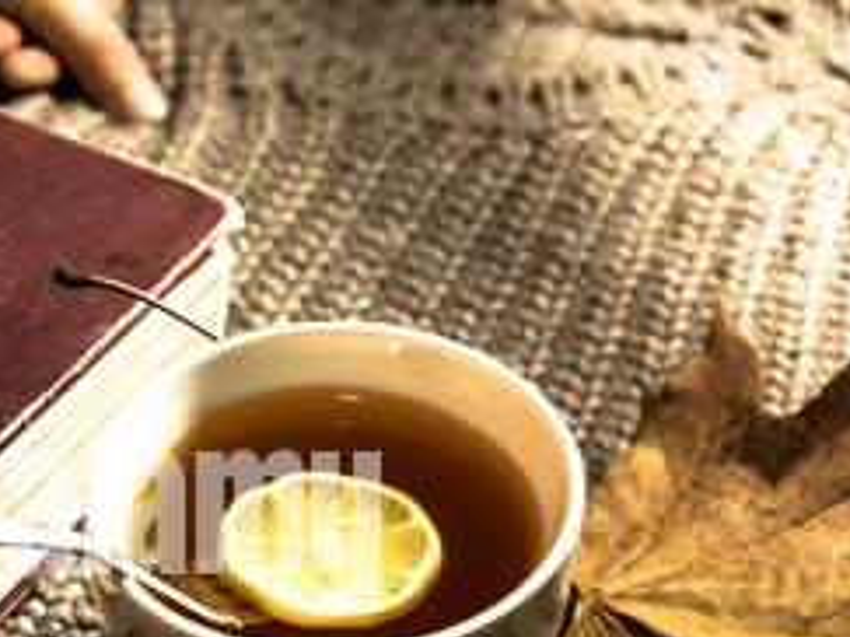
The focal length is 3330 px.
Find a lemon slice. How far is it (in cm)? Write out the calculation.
Location: (330, 551)
Edges: (222, 540), (442, 561)
Apparent size = sqrt((442 - 222)^2 + (561 - 540)^2) = 221 px
True size: about 4.5 cm
Depth = focal length * true size / apparent size = 3330 * 4.5 / 221 = 67.8 cm
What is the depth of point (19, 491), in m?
0.742
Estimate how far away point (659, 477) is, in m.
0.766
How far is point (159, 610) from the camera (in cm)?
64.7
